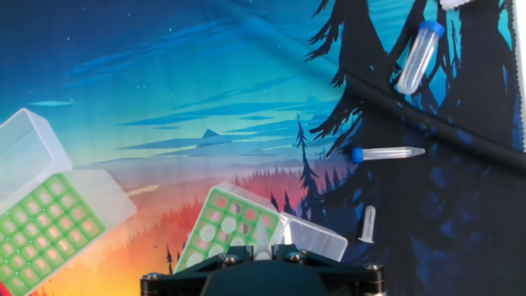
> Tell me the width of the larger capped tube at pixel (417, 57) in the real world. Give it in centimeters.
Around 3.0 cm
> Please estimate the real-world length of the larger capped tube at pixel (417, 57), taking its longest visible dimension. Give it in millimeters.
Around 110 mm
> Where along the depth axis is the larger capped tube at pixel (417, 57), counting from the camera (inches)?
Around 21.3 in
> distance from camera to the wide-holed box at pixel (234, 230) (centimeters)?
Around 41.3 cm
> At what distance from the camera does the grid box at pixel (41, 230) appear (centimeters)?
Around 41.1 cm
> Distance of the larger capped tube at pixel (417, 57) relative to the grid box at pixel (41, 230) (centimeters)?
Around 53.5 cm
